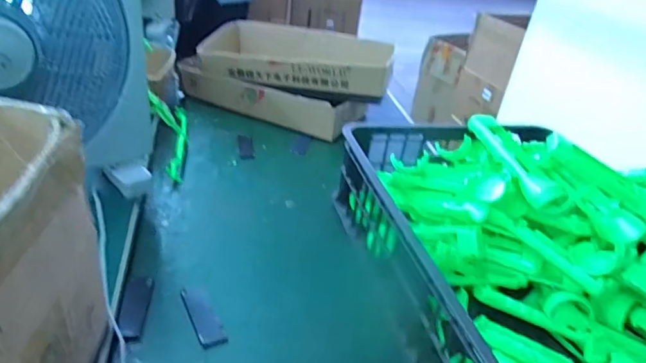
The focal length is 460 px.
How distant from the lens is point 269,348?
0.543 metres

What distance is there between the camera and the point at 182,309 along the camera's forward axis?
1.894ft

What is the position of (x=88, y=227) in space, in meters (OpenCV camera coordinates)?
(-0.200, 0.039, 0.396)

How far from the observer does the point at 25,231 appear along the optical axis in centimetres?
28.4

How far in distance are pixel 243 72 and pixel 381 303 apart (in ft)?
2.217

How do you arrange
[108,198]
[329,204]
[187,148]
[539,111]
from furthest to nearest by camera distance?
[539,111], [187,148], [329,204], [108,198]

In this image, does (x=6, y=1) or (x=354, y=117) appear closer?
(x=6, y=1)

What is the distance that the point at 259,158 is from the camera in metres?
0.941

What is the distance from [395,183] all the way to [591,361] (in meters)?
0.329

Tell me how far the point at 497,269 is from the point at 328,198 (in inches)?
12.56

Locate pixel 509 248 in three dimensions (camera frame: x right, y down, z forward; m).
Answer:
(0.243, 0.088, 0.606)

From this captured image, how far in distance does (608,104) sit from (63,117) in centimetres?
162.2

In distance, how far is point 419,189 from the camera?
0.665m

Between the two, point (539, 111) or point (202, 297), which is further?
point (539, 111)

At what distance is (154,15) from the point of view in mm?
1484

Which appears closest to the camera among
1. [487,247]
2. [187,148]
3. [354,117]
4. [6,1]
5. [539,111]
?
[6,1]

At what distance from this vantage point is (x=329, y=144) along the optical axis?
1.002m

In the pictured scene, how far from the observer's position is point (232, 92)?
1.090 metres

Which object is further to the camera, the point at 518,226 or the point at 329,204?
the point at 329,204

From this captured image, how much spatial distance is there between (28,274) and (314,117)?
76.1 centimetres

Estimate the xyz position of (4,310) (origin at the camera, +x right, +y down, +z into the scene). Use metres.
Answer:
(-0.182, 0.074, 0.266)

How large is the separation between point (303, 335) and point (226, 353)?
0.299 ft

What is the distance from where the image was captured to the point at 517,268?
58.1 centimetres
